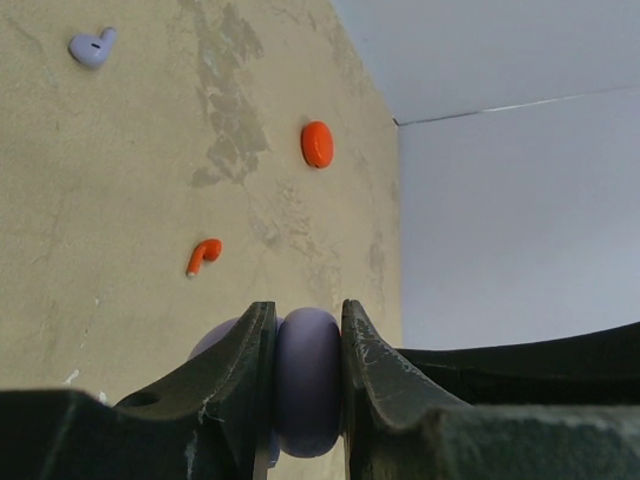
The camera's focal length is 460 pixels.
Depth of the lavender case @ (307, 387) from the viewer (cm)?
roughly 11.4 cm

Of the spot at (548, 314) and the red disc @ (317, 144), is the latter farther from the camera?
no

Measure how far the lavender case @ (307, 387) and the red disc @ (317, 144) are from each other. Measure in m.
roughly 0.378 m

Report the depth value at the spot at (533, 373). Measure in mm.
roughly 124 mm

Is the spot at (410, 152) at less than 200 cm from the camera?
yes

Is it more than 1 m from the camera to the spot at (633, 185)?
no

